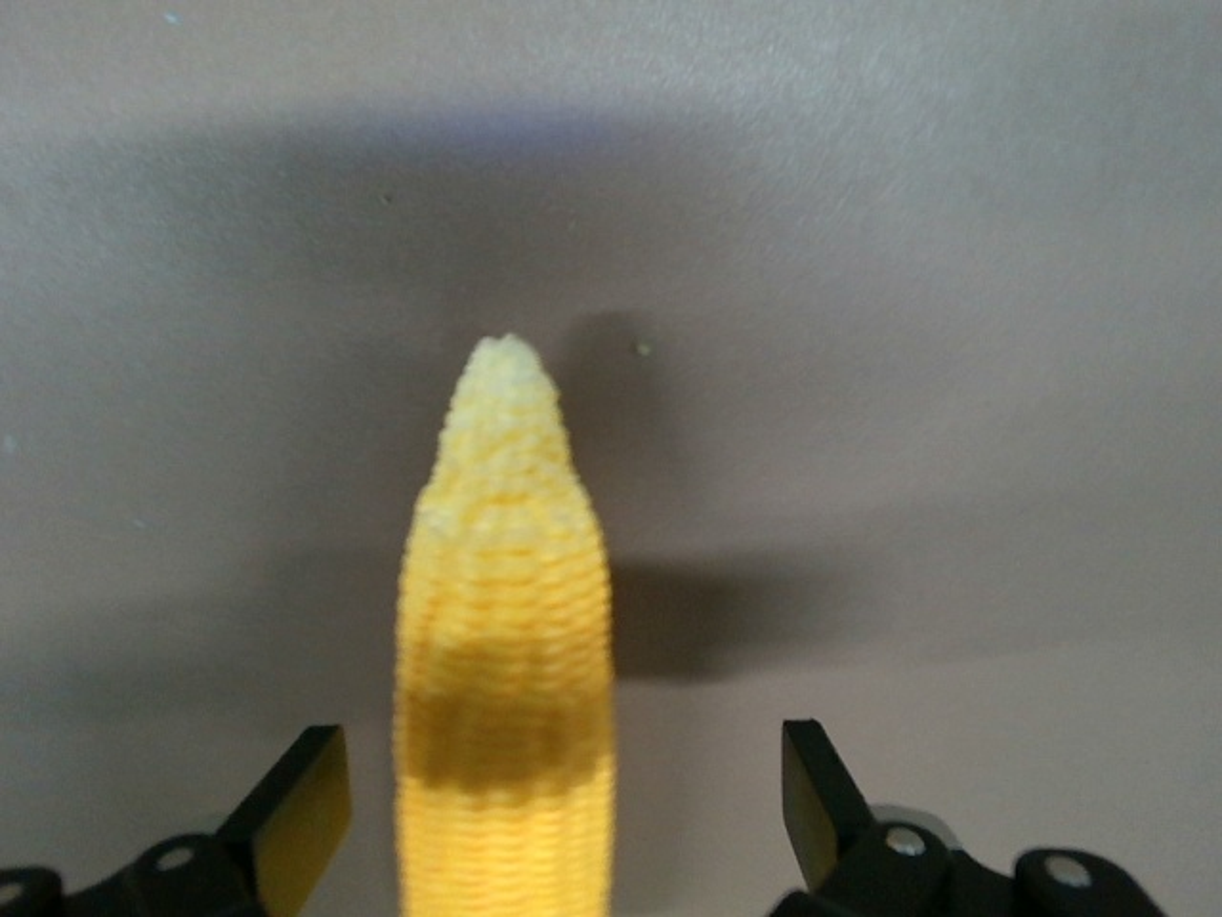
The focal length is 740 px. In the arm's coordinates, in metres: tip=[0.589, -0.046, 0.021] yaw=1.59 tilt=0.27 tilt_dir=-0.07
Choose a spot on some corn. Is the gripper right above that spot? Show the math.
Corn: pixel (503, 677)
Going straight down, the gripper lands at: (567, 730)
Offset right in the image ~ -0.009 m
Offset up in the image ~ 0.030 m
Image right, in the arm's axes = (cos(yaw), sin(yaw)) = (cos(1.59), sin(1.59)) = (-0.019, 1.000)
Image up, in the arm's axes = (-sin(yaw), cos(yaw)) = (-1.000, -0.019)
Move = offset right * image right + offset up * image up = -0.009 * (-0.019, 1.000) + 0.030 * (-1.000, -0.019) = (-0.030, -0.010) m
Target = tip + move = (0.589, -0.046) + (-0.030, -0.010) = (0.559, -0.056) m
Length of the move = sqrt((-0.030)**2 + (-0.010)**2) = 0.032 m
Lined up (within 0.02 m)? 0.032 >= 0.02, so no
